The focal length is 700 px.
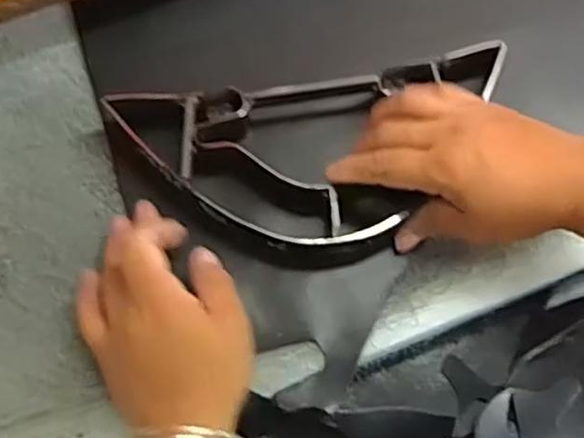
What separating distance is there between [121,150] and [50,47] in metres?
0.10

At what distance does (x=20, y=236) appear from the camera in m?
0.47

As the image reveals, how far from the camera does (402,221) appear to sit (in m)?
0.44

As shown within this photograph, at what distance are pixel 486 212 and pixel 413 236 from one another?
0.199 feet

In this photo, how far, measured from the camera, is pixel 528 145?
39.4 centimetres

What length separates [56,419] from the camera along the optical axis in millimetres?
426

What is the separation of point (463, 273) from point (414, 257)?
0.03 meters

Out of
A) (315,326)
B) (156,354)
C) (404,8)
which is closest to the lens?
(156,354)

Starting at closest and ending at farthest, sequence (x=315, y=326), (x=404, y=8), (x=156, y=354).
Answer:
(x=156, y=354)
(x=315, y=326)
(x=404, y=8)

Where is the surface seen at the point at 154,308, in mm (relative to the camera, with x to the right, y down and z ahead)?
(-74, 49, 382)

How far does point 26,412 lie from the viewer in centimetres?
43.0

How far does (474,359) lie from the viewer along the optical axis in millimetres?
465

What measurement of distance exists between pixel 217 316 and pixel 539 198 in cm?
19.4

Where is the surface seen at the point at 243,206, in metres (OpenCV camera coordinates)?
(-0.032, -0.008, 0.468)

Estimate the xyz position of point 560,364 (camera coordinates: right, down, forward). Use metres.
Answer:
(0.184, 0.100, 0.470)

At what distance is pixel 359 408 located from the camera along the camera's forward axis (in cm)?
44.1

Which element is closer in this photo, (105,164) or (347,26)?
(105,164)

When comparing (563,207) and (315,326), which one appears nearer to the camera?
(563,207)

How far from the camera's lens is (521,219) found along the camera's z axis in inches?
15.62

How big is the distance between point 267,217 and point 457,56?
17.0cm

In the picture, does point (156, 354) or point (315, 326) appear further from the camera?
point (315, 326)

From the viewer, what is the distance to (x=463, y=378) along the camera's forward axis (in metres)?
0.46

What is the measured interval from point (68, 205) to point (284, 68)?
196 millimetres
